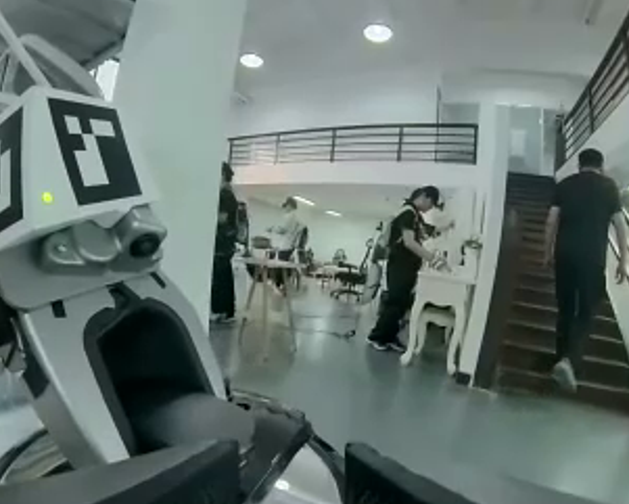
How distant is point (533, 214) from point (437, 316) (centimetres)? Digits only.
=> 281.0
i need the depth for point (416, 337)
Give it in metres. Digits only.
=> 2.596
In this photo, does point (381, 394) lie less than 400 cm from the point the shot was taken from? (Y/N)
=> Y
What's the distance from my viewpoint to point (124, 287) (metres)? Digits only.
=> 0.158
